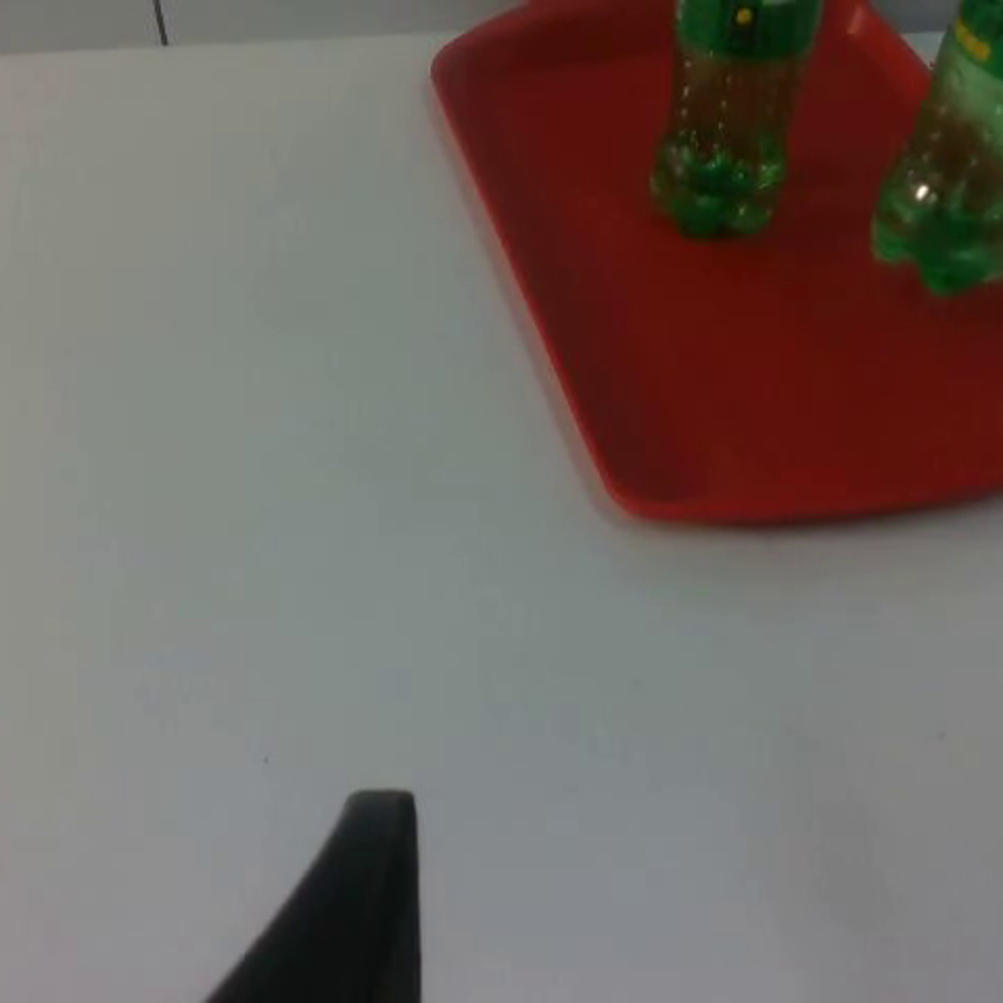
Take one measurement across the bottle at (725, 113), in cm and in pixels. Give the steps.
Actual size ≈ 5.1 cm
Endpoints: (672, 105), (788, 123)
Size in the image = √((788 - 672)² + (123 - 105)²) = 117 px
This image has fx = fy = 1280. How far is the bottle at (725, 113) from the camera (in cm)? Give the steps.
Depth = focal length · actual size / size in the image = 1280 · 5.1 / 117 = 55.8 cm
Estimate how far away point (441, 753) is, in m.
0.44
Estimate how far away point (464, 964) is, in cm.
39.4
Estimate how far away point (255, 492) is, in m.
0.52
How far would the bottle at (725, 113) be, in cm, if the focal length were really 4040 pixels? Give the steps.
Depth = focal length · actual size / size in the image = 4040 · 5.1 / 117 = 176.1 cm
